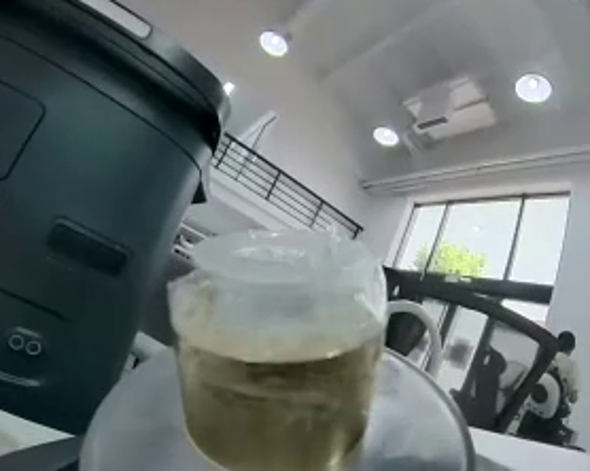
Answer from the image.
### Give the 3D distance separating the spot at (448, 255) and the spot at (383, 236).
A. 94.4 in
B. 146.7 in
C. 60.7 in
C. 60.7 in

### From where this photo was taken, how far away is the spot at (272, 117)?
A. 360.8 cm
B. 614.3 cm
B. 614.3 cm

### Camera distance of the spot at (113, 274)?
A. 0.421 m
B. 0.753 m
A. 0.421 m

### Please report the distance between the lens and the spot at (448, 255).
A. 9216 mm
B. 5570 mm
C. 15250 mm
B. 5570 mm

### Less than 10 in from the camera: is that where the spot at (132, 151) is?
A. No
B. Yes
A. No

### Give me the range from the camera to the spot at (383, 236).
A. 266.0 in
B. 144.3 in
A. 266.0 in

